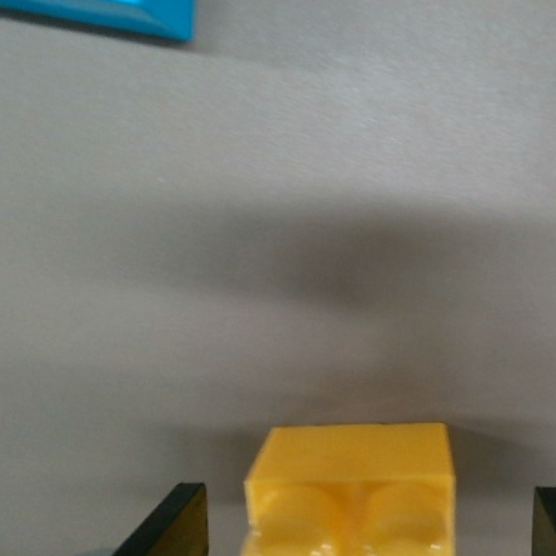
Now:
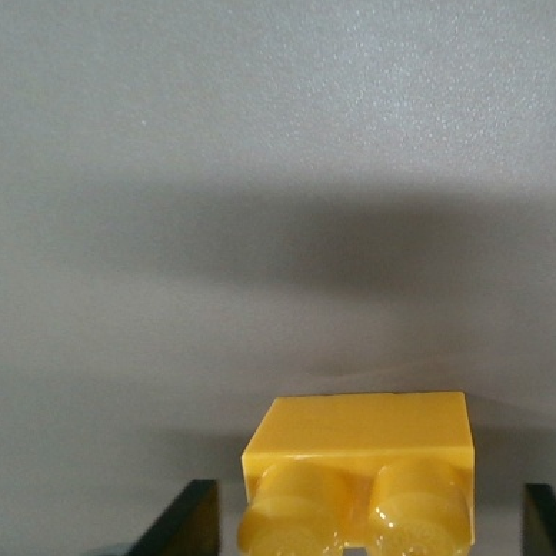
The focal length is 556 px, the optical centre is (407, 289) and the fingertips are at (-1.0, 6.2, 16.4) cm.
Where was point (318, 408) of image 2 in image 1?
[313, 437]
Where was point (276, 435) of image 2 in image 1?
[275, 463]
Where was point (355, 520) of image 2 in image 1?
[347, 540]
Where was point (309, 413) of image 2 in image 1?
[305, 443]
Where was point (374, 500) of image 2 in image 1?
[365, 522]
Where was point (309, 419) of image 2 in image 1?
[305, 449]
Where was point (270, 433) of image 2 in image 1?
[270, 462]
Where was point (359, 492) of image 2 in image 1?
[351, 514]
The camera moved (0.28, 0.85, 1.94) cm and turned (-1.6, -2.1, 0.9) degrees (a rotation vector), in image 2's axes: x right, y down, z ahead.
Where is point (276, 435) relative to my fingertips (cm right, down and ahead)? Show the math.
Same point in image 1: (275, 463)
Lens distortion: small
With the camera's turn undone = (275, 463) rotated by (1.6, 2.1, -0.9) degrees = (300, 447)
Parallax in x = 300 − 276 = 24 px
Pixels from centre = 300 − 407 = -107 px
Depth = (focal length × move right − pixels from centre × move ahead) ÷ parallax = (556 × 0.28 − (-107) × 1.94) ÷ 24 = (155.68 − (-207.58)) ÷ 24 = 363.26 ÷ 24 = 15.1 cm
Right of the camera = (x − centre x) × depth ÷ focal length = (276 − 407) × 15.1 ÷ 556 = -3.6 cm
Down from the camera = (y − centre y) × depth ÷ focal length = (435 − 289) × 15.1 ÷ 556 = 4.0 cm
Offset = (right, down, depth) − fingertips = (-3.6, 4.0, 15.1) − (-1.0, 6.2, 16.4) = (-2.6, -2.2, -1.3) cm
Would closing now pinch that exact spot? no
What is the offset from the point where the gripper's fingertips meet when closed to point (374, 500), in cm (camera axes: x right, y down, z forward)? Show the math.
Same point in image 1: (365, 522)
Lens distortion: small
With the camera's turn undone = (365, 522) rotated by (1.6, 2.1, -0.9) degrees = (389, 504)
Parallax in x = 389 − 374 = 15 px
Pixels from centre = 389 − 407 = -18 px
Depth = (focal length × move right − pixels from centre × move ahead) ÷ parallax = (556 × 0.28 − (-18) × 1.94) ÷ 15 = (155.68 − (-34.92)) ÷ 15 = 190.6 ÷ 15 = 12.7 cm
Right of the camera = (x − centre x) × depth ÷ focal length = (374 − 407) × 12.7 ÷ 556 = -0.8 cm
Down from the camera = (y − centre y) × depth ÷ focal length = (500 − 289) × 12.7 ÷ 556 = 4.8 cm
Offset = (right, down, depth) − fingertips = (-0.8, 4.8, 12.7) − (-1.0, 6.2, 16.4) = (0.2, -1.4, -3.7) cm
Would closing now pinch that exact spot? maybe
